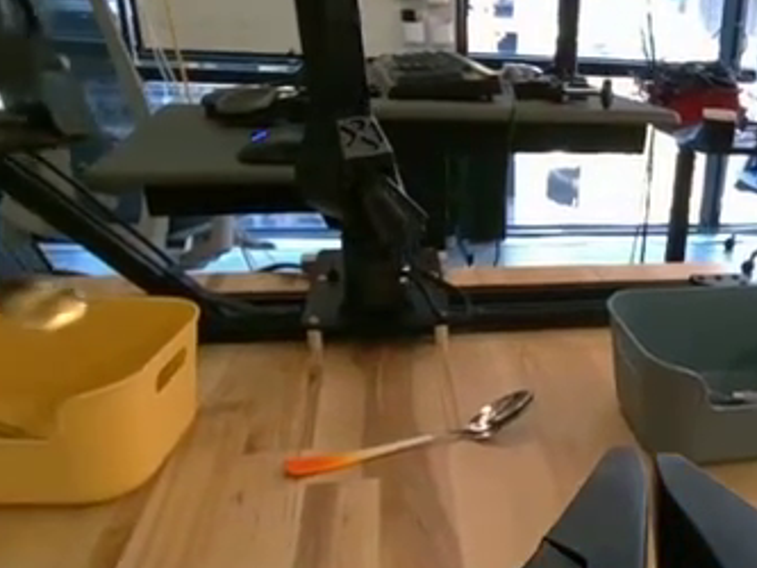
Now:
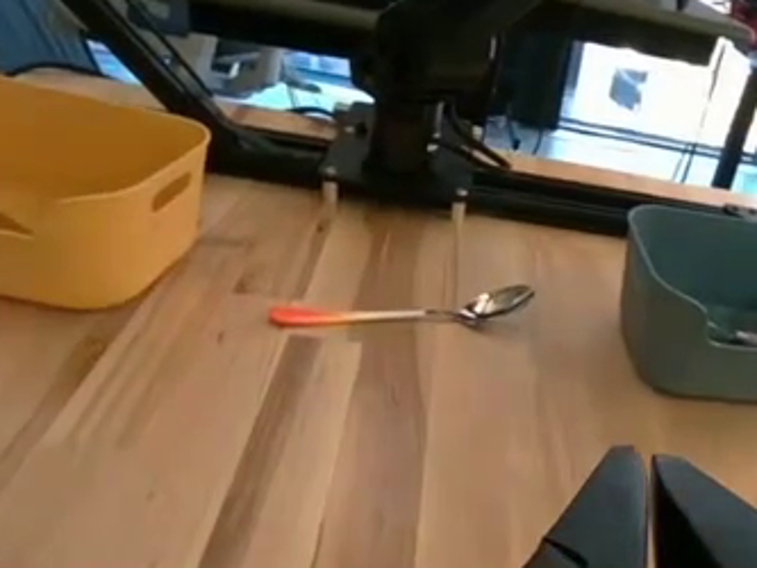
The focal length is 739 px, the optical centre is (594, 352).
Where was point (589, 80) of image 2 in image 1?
[526, 186]
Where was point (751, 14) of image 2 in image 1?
[668, 98]
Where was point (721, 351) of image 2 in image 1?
[725, 413]
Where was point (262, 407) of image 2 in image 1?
[295, 561]
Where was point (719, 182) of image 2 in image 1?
[672, 256]
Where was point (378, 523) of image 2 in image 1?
out of view
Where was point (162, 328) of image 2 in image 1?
[181, 503]
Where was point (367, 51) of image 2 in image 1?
[329, 202]
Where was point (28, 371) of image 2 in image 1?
out of view
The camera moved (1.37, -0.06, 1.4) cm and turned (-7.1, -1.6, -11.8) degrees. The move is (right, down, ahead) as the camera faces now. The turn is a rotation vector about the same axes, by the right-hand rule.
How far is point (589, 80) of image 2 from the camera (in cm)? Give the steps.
Same point in image 1: (526, 186)
Lens distortion: small
Corrected for the turn = (526, 186) rotated by (7.1, 1.6, 11.8) degrees = (591, 79)
Shift in x = 591 − 589 = 2 px, too small to triangulate
Estimated depth ≈ 341.9 cm
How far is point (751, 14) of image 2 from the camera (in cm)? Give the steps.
Same point in image 1: (668, 98)
Lens distortion: small
Corrected for the turn = (668, 98) rotated by (7.1, 1.6, 11.8) degrees = (756, 14)
Shift in x = 756 − 751 = 5 px, too small to triangulate
Estimated depth ≈ 239.2 cm
